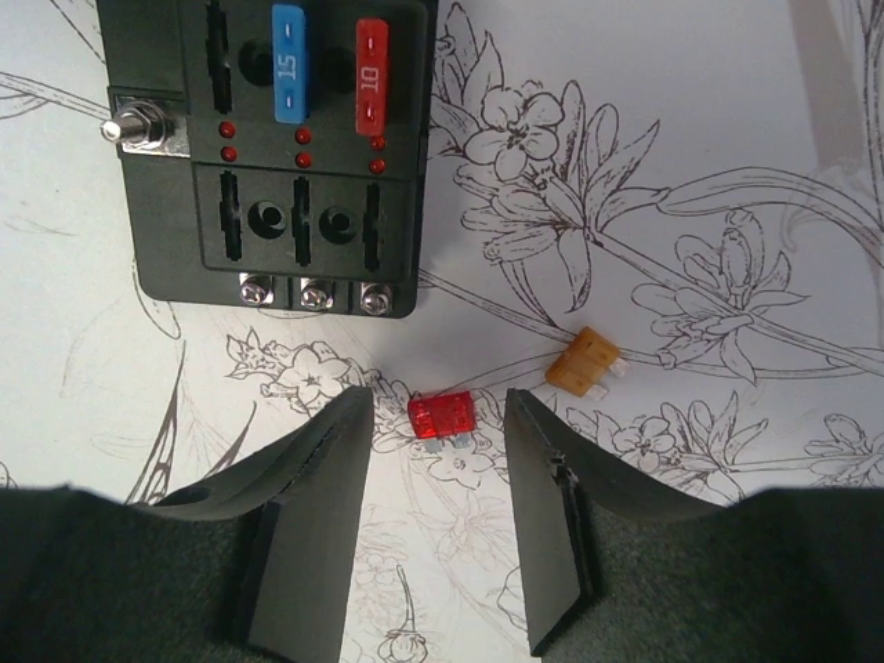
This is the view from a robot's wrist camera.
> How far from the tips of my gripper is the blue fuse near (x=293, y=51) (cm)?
9.0 cm
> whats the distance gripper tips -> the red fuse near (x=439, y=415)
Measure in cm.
1.1 cm
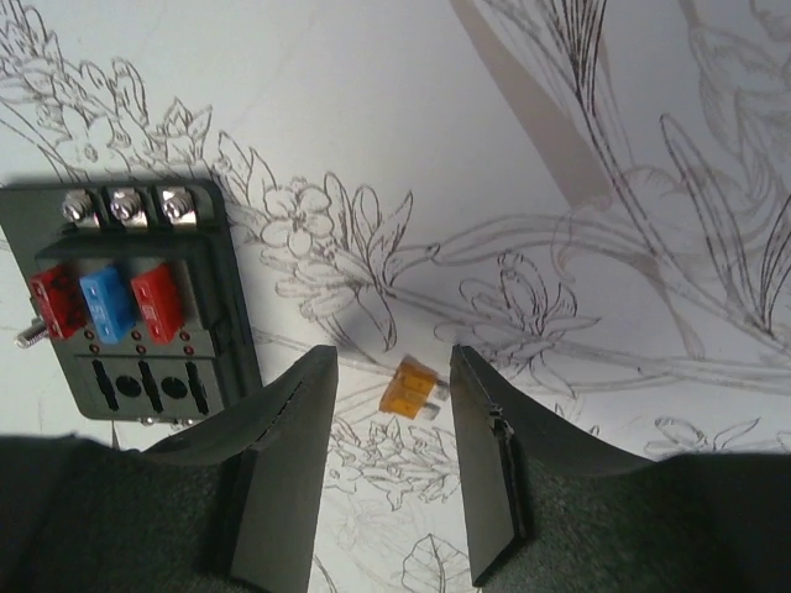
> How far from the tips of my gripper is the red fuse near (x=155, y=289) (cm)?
6.5 cm
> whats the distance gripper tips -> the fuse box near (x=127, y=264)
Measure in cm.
7.4 cm
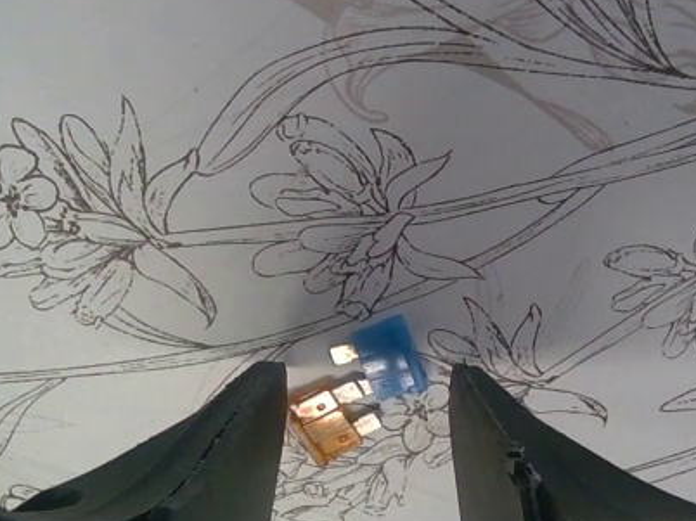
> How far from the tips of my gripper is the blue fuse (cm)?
1.2 cm
